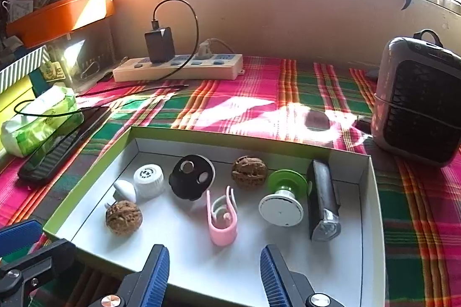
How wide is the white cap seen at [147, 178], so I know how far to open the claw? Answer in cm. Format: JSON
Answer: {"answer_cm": 2.6}
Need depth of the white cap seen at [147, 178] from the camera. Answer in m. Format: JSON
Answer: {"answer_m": 0.223}
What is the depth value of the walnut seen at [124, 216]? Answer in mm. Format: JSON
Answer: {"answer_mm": 190}
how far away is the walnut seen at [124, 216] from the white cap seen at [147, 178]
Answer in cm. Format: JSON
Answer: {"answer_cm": 4.5}
